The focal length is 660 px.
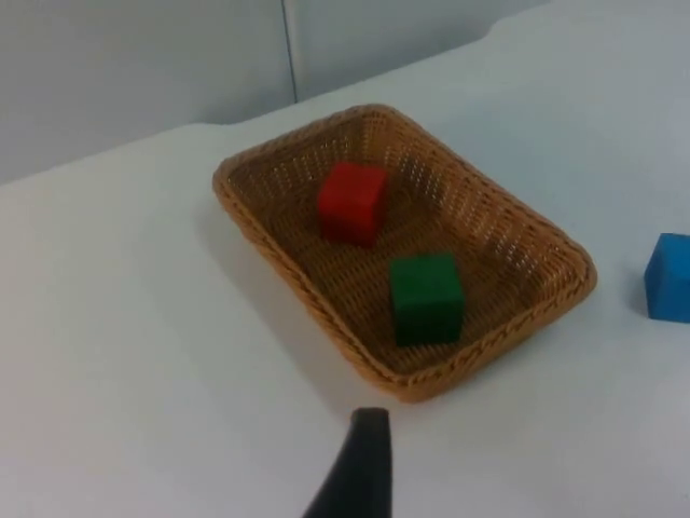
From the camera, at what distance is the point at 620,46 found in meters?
0.807

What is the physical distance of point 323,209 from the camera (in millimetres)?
558

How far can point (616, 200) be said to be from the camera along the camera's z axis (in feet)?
2.036

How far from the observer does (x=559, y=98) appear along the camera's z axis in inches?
29.04

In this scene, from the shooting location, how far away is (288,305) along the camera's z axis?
55.2 centimetres

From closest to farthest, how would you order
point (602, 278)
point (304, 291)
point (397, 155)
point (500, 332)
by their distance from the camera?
point (500, 332)
point (304, 291)
point (602, 278)
point (397, 155)

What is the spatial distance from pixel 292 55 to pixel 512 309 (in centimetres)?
40.6

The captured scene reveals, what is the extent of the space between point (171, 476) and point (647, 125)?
0.574m

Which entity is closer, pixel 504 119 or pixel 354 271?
pixel 354 271

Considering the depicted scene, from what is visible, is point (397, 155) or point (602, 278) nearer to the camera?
point (602, 278)

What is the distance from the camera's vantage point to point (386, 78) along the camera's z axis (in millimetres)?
787

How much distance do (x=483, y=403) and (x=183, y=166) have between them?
397 millimetres

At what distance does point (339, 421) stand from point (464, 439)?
89 millimetres

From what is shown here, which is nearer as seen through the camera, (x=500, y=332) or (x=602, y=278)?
(x=500, y=332)

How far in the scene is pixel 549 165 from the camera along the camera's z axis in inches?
25.98

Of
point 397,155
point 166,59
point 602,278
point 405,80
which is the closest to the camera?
point 602,278

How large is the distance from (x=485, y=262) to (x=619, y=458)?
0.602ft

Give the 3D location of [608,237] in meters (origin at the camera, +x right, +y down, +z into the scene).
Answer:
(0.229, -0.029, 0.587)

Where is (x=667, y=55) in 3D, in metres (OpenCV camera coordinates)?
(0.376, -0.255, 0.788)

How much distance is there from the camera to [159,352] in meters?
0.527

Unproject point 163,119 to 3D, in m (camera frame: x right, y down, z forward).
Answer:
(-0.202, -0.165, 0.722)

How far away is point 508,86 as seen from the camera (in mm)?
759

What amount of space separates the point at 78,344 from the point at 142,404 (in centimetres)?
8.6
